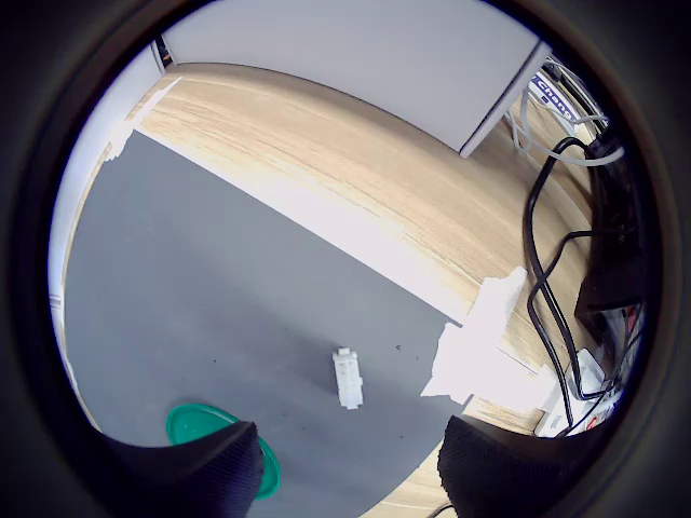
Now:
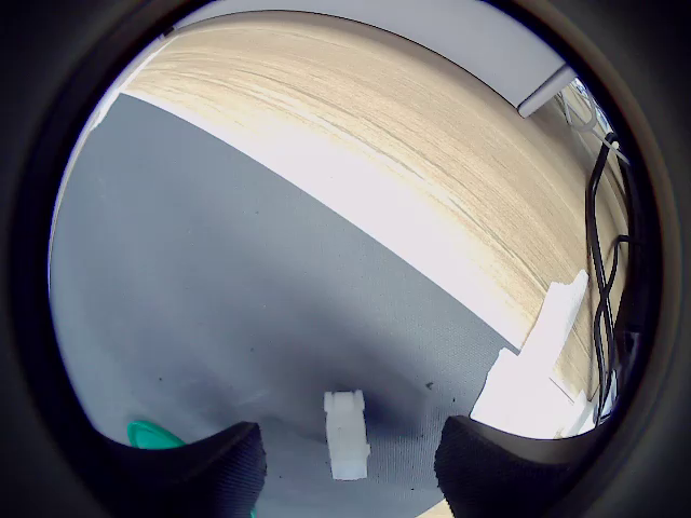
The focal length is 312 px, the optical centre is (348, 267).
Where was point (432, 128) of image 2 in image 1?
[390, 184]
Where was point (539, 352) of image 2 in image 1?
[482, 327]
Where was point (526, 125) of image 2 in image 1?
[465, 164]
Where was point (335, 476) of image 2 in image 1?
[342, 403]
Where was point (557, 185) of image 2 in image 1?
[491, 206]
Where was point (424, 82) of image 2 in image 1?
[386, 147]
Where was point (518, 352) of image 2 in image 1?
[461, 326]
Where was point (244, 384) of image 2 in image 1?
[279, 354]
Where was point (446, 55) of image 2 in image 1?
[404, 117]
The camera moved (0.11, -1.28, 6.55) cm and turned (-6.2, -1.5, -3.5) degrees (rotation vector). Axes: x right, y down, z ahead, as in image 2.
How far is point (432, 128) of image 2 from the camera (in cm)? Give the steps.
Match in image 1: (390, 184)
Lens distortion: too large to triangulate
Depth by eye ≈ 9.6 cm
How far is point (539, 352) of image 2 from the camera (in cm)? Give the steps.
Match in image 1: (482, 327)
Lens distortion: too large to triangulate
Depth by eye ≈ 9.4 cm
